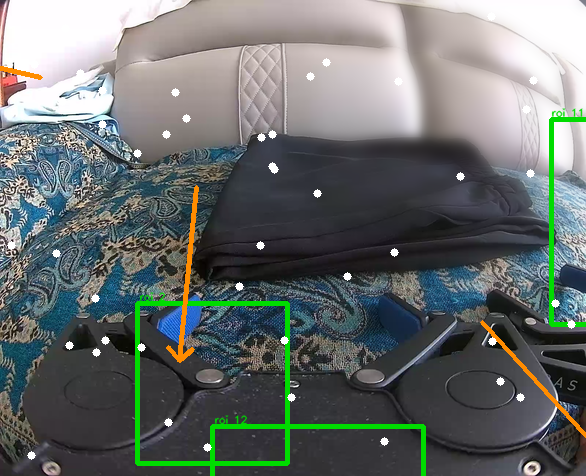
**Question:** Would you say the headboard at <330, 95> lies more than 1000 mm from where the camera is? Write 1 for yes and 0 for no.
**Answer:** 0

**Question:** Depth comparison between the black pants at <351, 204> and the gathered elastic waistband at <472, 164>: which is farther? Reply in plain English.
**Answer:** The farther one is the gathered elastic waistband.

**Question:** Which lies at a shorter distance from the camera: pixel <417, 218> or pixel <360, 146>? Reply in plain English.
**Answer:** Pixel <417, 218> is the nearer one.

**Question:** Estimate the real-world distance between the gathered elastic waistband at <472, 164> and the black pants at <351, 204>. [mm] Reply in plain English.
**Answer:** ~201 mm

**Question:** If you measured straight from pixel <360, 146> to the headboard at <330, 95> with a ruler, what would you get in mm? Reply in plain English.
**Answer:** Approximately 200 mm.

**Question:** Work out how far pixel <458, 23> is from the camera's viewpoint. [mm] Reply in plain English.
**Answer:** Estimated at 447 mm.

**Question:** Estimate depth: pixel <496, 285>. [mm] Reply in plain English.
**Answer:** About 173 mm from the camera.

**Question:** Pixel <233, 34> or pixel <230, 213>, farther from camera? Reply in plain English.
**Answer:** It's pixel <233, 34>.

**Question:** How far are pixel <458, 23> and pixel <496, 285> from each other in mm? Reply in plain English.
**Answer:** Around 691 mm.

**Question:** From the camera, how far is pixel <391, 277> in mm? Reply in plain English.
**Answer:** Roughly 192 mm from the viewpoint.

